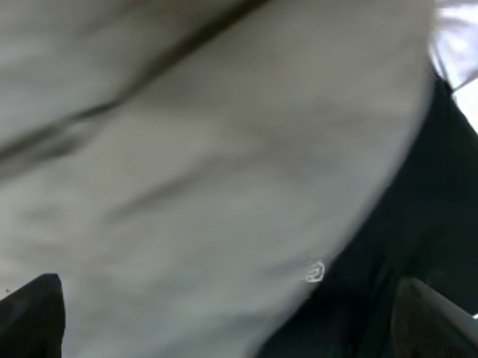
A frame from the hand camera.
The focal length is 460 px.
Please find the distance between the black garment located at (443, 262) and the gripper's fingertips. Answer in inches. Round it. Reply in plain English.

Distance from the claw tips to the black garment located at (443, 262) is estimated at 9 in.

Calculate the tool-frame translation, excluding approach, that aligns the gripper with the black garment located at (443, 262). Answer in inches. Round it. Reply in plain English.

The alignment correction needed for the black garment located at (443, 262) in the gripper frame is 5 in to the right and 5 in down.

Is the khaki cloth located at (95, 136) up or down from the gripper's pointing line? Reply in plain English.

To aim directly at the khaki cloth located at (95, 136), the end effector must shift, in its own frame, down.

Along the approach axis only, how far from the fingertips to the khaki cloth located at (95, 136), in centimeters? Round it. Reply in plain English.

The gripper's remaining advance to be level with the khaki cloth located at (95, 136) is 23 cm.

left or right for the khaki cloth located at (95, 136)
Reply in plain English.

The khaki cloth located at (95, 136) lies to the gripper's left.

